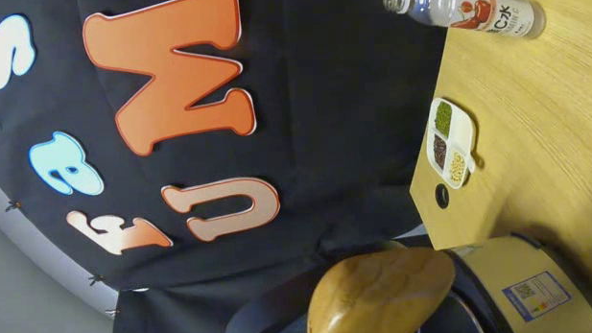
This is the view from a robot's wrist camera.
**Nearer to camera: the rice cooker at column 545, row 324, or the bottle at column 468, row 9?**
The rice cooker.

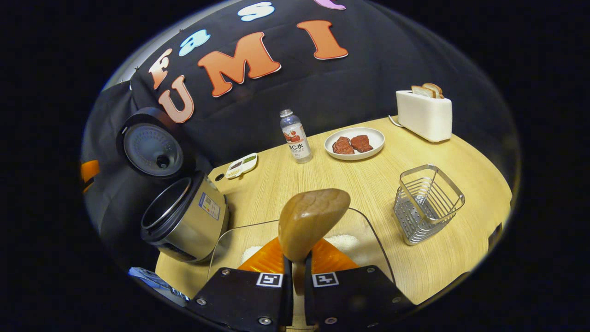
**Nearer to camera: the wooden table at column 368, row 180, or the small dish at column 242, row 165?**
The wooden table.

